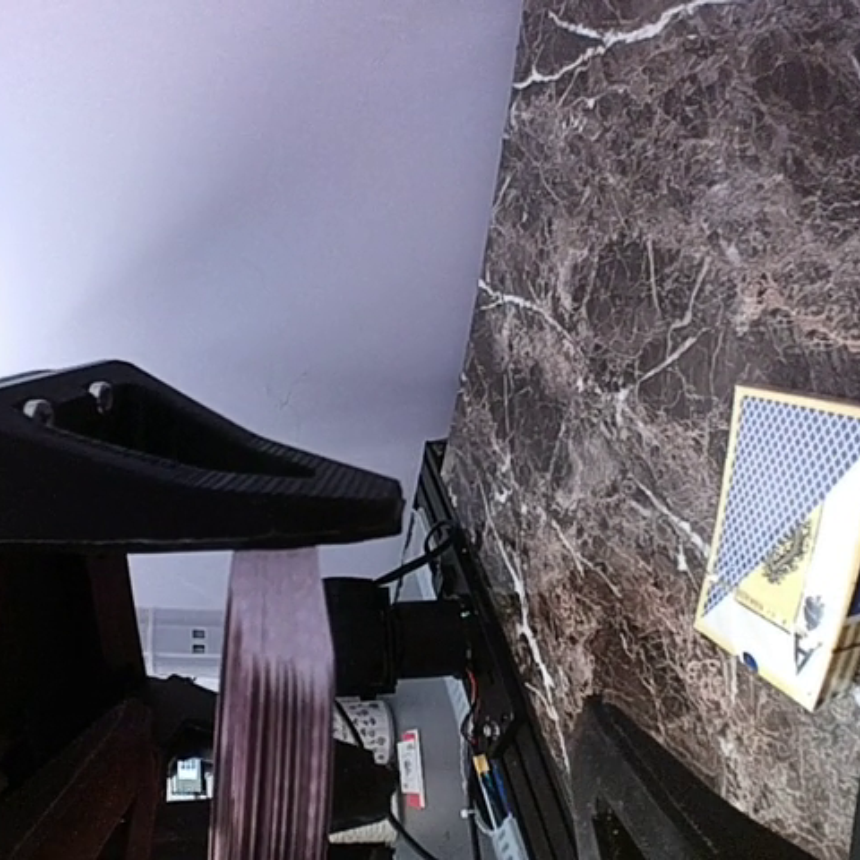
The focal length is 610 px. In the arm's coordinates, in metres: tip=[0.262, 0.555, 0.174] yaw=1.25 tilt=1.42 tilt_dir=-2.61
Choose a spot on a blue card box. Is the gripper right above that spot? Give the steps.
Blue card box: at (799, 538)
Where the gripper would land: (363, 741)
Gap right in the picture ~ -0.024 m, after correcting for the viewing angle (in raw pixels, the point is right of the landing spot)
Gap up in the picture ~ 0.032 m
Picture right, in the arm's axes = (cos(yaw), sin(yaw)) = (cos(1.25), sin(1.25)) = (0.315, 0.949)
Picture up, in the arm's axes = (-sin(yaw), cos(yaw)) = (-0.949, 0.315)
Move = gap right * picture right + gap up * picture up = -0.024 * (0.315, 0.949) + 0.032 * (-0.949, 0.315) = (-0.038, -0.013) m
Target = tip + move = (0.262, 0.555) + (-0.038, -0.013) = (0.224, 0.542) m
Distance to move = sqrt((-0.038)**2 + (-0.013)**2) = 0.040 m
Lined up (within 0.02 m)? 0.040 >= 0.02, so no
